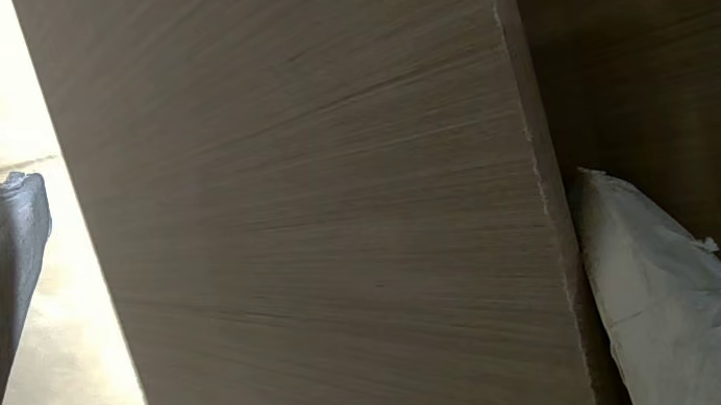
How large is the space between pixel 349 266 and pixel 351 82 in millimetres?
41

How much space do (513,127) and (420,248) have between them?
3.2 cm

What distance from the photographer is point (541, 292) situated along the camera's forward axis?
11.5 centimetres

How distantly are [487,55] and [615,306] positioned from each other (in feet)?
0.141

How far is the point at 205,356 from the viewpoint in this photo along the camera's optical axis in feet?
0.766

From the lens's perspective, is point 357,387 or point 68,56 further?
point 68,56

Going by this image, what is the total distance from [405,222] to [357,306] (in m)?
0.029

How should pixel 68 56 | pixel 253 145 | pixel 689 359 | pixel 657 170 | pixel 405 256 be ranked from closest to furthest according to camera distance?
pixel 689 359 → pixel 657 170 → pixel 405 256 → pixel 253 145 → pixel 68 56

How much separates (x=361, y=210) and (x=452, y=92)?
36mm

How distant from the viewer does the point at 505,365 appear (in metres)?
0.124

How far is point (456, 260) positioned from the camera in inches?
4.98

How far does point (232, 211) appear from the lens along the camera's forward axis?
7.25 inches

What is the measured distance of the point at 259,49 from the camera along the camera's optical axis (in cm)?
15.3

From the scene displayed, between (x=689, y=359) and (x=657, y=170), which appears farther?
(x=657, y=170)

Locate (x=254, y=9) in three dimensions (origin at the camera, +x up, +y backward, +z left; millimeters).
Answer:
(43, -150, 24)

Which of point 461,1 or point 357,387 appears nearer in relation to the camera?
point 461,1

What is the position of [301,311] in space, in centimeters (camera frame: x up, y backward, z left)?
(-2.8, -17.2, 1.6)

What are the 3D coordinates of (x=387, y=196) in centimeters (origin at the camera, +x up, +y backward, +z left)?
(0.1, -13.6, -0.5)

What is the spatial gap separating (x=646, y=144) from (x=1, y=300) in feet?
0.330

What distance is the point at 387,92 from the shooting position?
12.8 centimetres

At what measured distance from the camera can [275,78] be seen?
15.2cm

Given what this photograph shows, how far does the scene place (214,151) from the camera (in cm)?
18.3

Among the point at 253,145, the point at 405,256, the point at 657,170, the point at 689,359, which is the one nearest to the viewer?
the point at 689,359
